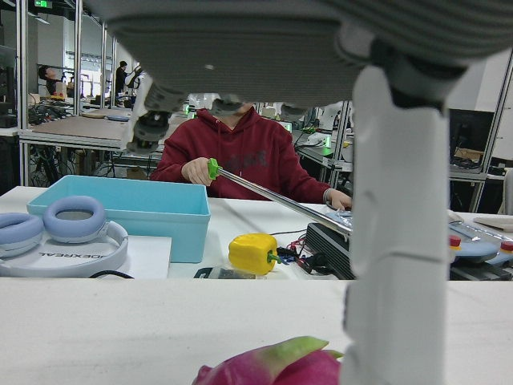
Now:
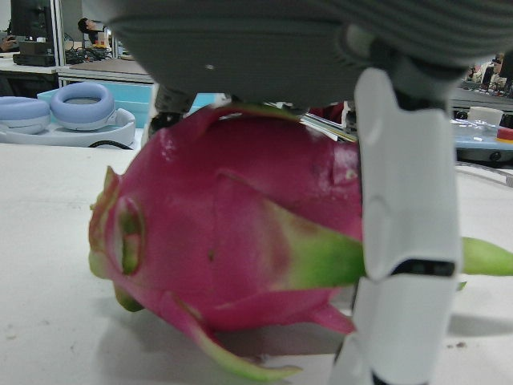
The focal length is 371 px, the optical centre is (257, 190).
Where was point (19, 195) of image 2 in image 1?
[45, 357]
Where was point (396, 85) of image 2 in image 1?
on the gripper
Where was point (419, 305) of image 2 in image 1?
out of view
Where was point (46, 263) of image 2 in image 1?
out of view
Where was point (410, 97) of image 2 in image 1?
on the gripper
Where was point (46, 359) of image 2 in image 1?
out of view
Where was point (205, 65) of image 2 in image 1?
on the gripper
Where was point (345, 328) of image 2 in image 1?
out of view
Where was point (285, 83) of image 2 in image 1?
on the gripper
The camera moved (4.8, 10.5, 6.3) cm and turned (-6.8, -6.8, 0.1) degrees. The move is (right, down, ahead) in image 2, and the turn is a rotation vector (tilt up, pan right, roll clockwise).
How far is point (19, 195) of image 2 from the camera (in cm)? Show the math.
In image 1: (45, 357)
Lens distortion: small
Without the rotation = (45, 357) rotated by (6.8, 6.8, -0.1) degrees = (108, 299)
Shift in y = 299 − 195 = 104 px
Pixels from centre = 299 − 190 = 109 px
Depth = (focal length × move down − pixels from centre × move ahead) / shift = (371 × 10.5 − 109 × 6.3) / 104 = (3895.5 − 686.7) / 104 = 3208.8 / 104 = 30.9 cm
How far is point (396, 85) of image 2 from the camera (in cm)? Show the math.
In image 1: it moves with the camera, so can't triangulate
Depth ≈ 7.5 cm
